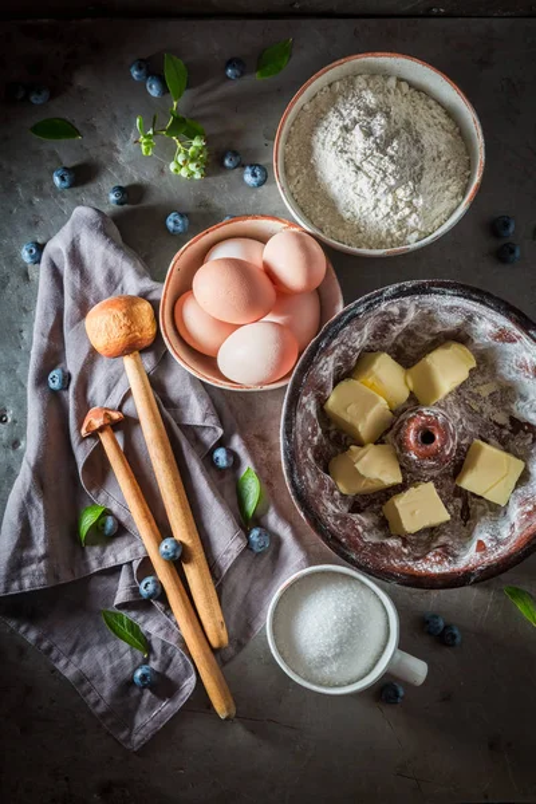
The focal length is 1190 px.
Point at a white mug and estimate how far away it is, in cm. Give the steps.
Pixel: (383, 662)
Opposite edges: (272, 598), (424, 678)
Span in pixels = √((424 − 272)² + (678 − 598)²) = 172 px
True span ≈ 11.6 cm
Depth = focal length × true span / span in pixels = 1190 × 11.6 / 172 = 80.3 cm
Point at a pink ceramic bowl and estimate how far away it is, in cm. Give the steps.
Pixel: (184, 284)
Opposite edges: (172, 354), (292, 224)
Span in pixels = √((292 − 172)² + (354 − 224)²) = 177 px
True span ≈ 12.4 cm
Depth = focal length × true span / span in pixels = 1190 × 12.4 / 177 = 83.4 cm
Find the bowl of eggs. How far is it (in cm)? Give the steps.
Pixel: (247, 302)
Opposite edges: (181, 365), (314, 239)
Span in pixels = √((314 − 181)² + (365 − 239)²) = 183 px
True span ≈ 12.5 cm
Depth = focal length × true span / span in pixels = 1190 × 12.5 / 183 = 81.3 cm
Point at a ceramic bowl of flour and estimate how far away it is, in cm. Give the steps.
Pixel: (378, 154)
Opposite edges: (276, 170), (483, 138)
Span in pixels = √((483 − 276)² + (170 − 138)²) = 209 px
True span ≈ 14.6 cm
Depth = focal length × true span / span in pixels = 1190 × 14.6 / 209 = 83.1 cm
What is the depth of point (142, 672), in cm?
85.3
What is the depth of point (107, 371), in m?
0.862
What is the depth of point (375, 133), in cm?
81.8
